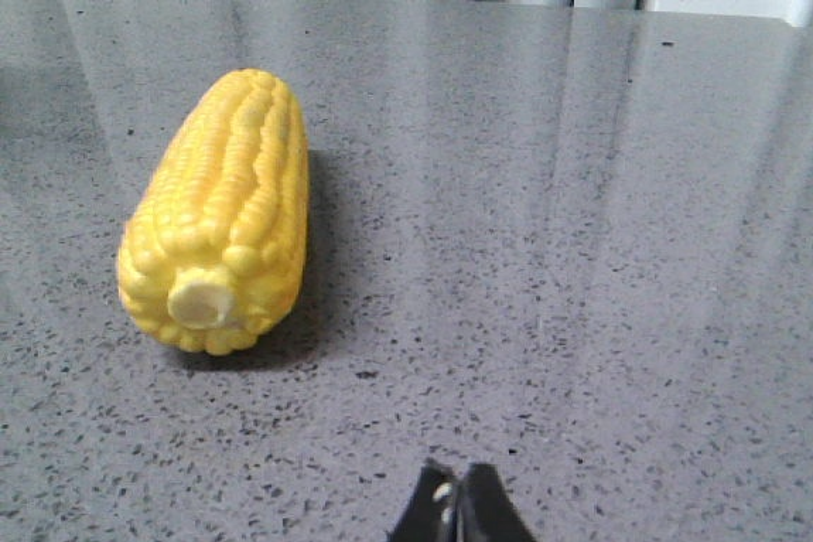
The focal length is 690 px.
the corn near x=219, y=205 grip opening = 54 mm
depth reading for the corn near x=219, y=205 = 187 mm
